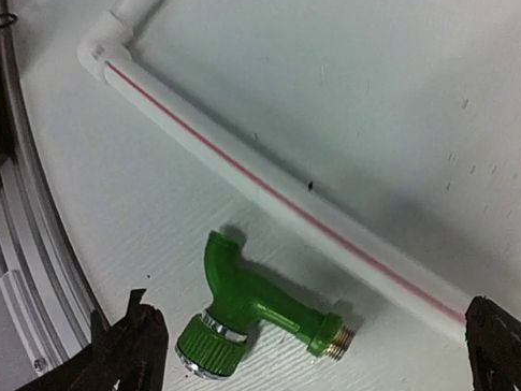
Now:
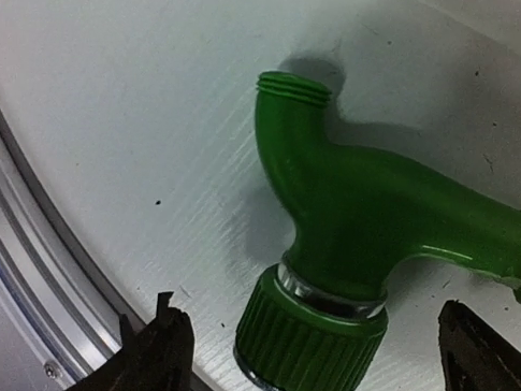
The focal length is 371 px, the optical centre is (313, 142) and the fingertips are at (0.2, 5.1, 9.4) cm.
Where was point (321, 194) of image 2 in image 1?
[226, 286]
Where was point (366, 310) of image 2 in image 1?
[240, 337]
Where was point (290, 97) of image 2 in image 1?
[221, 244]
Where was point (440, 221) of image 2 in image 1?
[274, 306]
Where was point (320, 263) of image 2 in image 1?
[222, 314]
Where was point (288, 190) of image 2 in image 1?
[213, 281]
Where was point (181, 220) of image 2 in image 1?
[159, 287]
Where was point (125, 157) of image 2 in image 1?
[134, 248]
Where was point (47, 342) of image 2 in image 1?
[42, 341]
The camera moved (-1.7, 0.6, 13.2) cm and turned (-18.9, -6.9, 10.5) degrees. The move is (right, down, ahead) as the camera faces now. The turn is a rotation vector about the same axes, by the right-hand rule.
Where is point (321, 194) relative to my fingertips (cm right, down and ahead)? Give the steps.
Same point in image 1: (226, 286)
Lens distortion: too large to triangulate
Depth by eye: about 8.4 cm
Right of the camera = (x - centre x) * depth / focal length = (321 - 313) * 8.4 / 371 = 0.2 cm
Down from the camera = (y - centre y) * depth / focal length = (194 - 142) * 8.4 / 371 = 1.2 cm
Offset = (right, down, depth) - fingertips = (0.2, 1.2, 8.4) - (0.2, 5.1, 9.4) = (0.0, -3.9, -1.0) cm
Would closing now pinch that exact spot? no
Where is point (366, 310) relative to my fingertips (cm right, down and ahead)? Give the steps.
Same point in image 1: (240, 337)
Lens distortion: too large to triangulate
Depth by eye: about 7.9 cm
Right of the camera: about 1.2 cm
Down from the camera: about 3.9 cm
Offset = (right, down, depth) - fingertips = (1.2, 3.9, 7.9) - (0.2, 5.1, 9.4) = (1.0, -1.2, -1.5) cm
Would closing now pinch that exact spot? maybe
